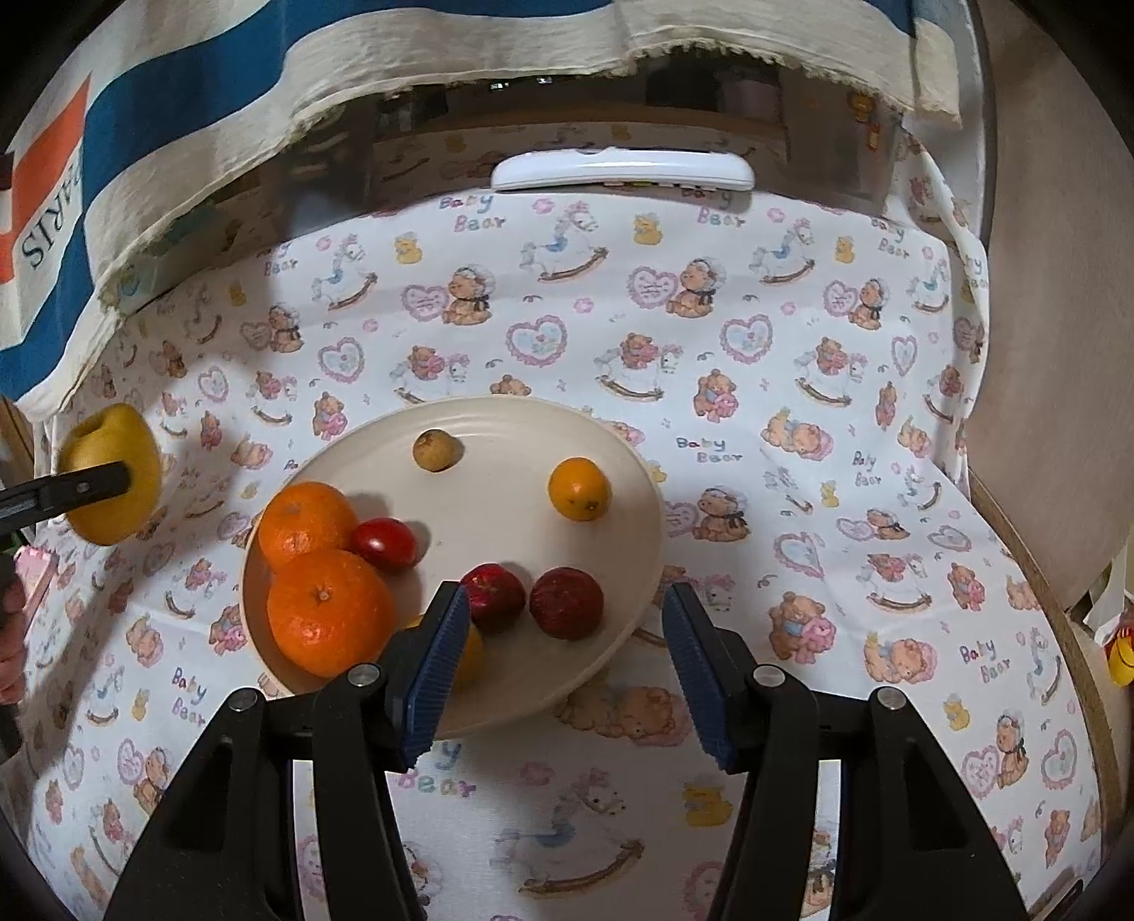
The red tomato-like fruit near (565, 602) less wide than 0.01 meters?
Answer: No.
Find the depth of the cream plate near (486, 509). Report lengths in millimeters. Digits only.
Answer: 212
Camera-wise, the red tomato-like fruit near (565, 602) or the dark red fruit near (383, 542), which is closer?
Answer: red tomato-like fruit
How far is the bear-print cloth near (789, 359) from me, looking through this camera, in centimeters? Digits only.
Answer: 24.8
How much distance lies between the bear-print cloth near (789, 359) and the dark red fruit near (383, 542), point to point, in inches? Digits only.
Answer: 10.1
